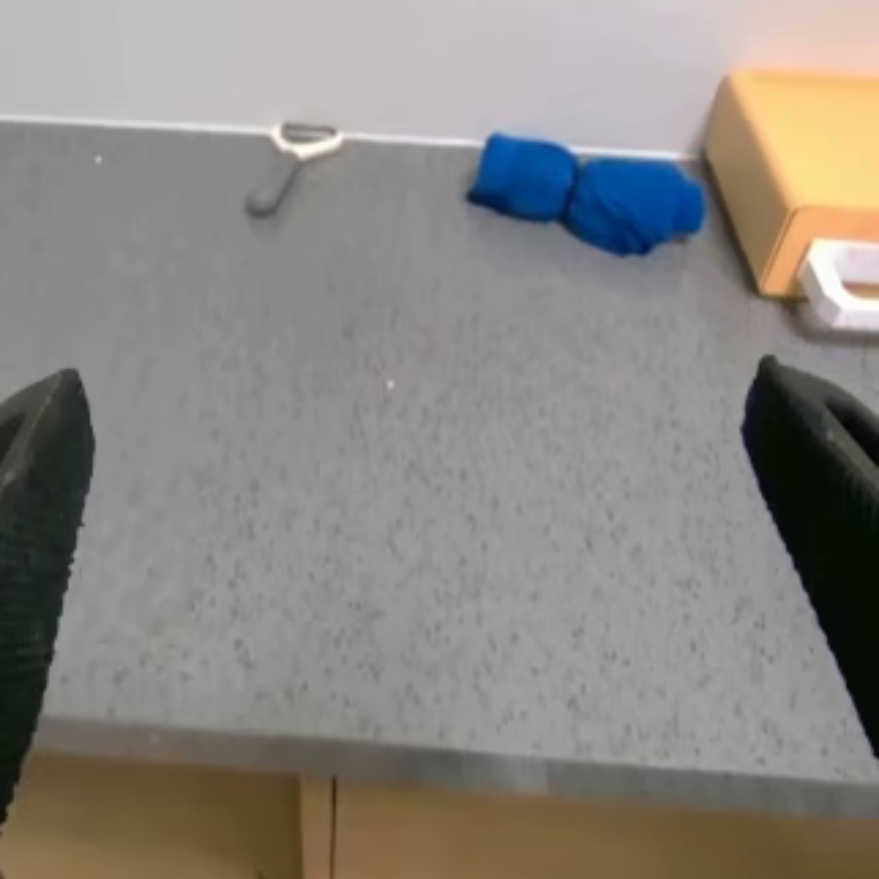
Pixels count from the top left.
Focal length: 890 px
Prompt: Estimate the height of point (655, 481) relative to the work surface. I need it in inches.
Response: 0.0 inches

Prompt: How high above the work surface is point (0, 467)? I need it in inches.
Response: 12.1 inches

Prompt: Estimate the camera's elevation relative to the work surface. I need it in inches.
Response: 15.0 inches

